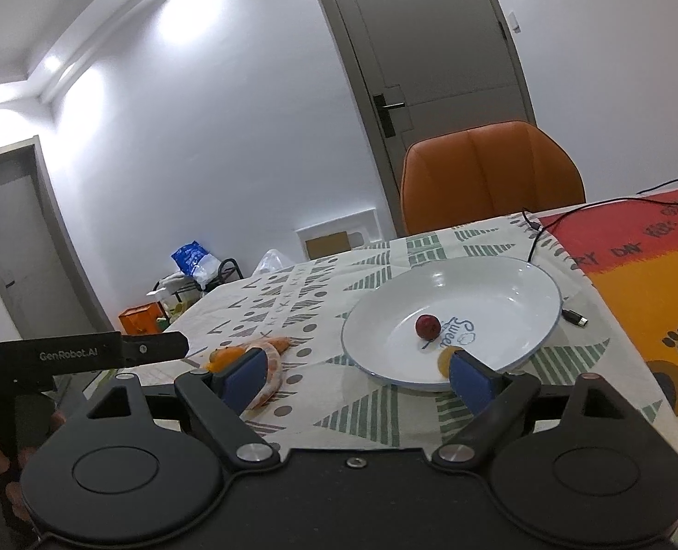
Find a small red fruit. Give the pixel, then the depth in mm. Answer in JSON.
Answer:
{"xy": [428, 327], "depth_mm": 309}

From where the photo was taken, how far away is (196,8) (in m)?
1.468

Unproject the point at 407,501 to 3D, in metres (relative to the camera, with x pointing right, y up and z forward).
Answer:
(0.010, -0.036, 0.045)

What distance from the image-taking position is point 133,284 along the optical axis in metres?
2.343

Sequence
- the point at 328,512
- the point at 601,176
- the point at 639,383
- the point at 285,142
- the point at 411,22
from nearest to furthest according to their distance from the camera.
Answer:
1. the point at 328,512
2. the point at 639,383
3. the point at 601,176
4. the point at 411,22
5. the point at 285,142

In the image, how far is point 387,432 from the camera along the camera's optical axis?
0.236 metres

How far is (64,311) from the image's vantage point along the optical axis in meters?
2.069

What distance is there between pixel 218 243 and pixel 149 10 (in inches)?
67.42

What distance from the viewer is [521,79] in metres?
1.353

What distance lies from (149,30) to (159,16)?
0.116 m

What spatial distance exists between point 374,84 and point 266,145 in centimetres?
66.1

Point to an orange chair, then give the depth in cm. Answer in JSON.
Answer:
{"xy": [492, 174], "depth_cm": 77.9}

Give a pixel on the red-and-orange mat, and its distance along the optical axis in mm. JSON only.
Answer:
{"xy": [647, 290], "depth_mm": 250}

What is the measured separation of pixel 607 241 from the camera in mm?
364

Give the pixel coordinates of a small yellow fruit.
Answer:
(445, 361)

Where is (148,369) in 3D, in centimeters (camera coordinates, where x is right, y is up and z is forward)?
(-29.2, -14.4, 45.4)

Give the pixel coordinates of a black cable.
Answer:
[575, 320]

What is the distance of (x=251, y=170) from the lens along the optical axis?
1.835 metres

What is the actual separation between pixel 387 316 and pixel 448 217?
497 mm

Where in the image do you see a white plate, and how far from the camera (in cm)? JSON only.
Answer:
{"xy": [508, 280], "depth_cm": 32.2}

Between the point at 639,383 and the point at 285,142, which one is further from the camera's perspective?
the point at 285,142

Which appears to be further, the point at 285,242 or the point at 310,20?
the point at 285,242

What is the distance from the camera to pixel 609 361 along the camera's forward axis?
199 millimetres
